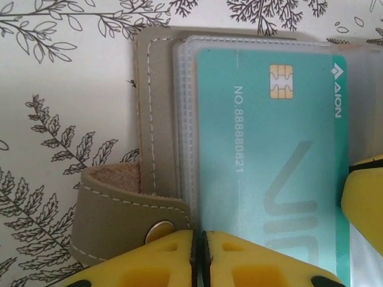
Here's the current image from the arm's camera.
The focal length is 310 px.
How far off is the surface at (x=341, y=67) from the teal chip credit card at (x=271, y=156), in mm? 40 millimeters.
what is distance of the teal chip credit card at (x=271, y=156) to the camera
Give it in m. 0.098 meters.
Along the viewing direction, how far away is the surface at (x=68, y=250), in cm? 9.0 centimeters.
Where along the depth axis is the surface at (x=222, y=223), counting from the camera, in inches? 3.8 inches.
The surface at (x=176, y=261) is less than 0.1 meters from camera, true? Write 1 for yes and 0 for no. 1
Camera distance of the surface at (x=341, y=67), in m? 0.104 meters.
